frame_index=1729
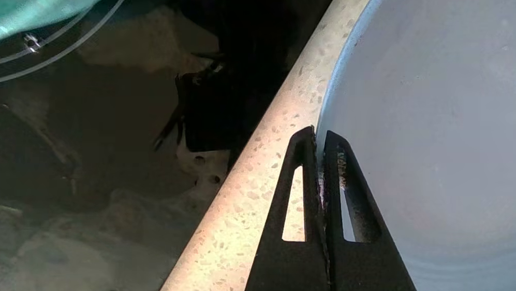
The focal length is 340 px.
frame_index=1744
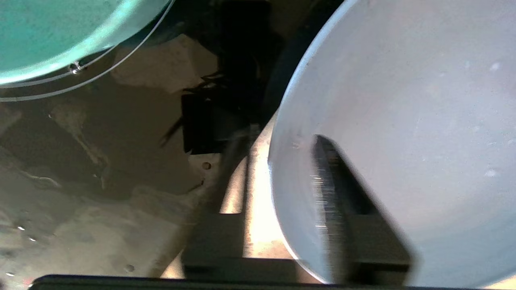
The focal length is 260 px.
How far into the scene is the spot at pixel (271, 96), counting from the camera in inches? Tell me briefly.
Close to 5.4 inches.
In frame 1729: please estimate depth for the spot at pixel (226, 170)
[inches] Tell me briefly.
The spot at pixel (226, 170) sits about 6.5 inches away.
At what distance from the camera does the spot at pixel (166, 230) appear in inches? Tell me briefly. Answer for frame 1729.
6.7 inches from the camera.
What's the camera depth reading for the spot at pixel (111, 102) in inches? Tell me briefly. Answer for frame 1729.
It's about 5.9 inches away.
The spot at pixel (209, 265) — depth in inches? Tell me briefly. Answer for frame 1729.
About 7.1 inches from the camera.
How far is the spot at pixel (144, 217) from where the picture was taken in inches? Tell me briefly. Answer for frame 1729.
The camera is 6.6 inches from the spot at pixel (144, 217).
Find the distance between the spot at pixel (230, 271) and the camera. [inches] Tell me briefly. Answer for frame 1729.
The camera is 7.3 inches from the spot at pixel (230, 271).
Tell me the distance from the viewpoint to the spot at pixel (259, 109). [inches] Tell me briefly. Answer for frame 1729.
It's 6.2 inches away.
